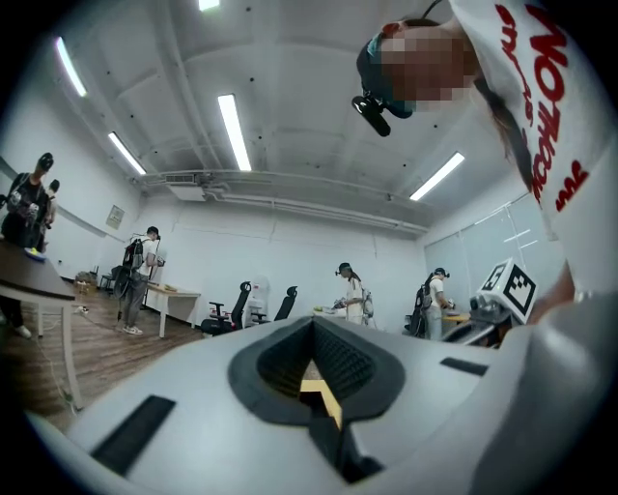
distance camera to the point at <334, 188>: 3.08 m.
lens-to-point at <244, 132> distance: 2.11 m.
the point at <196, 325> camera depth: 2.25 m.
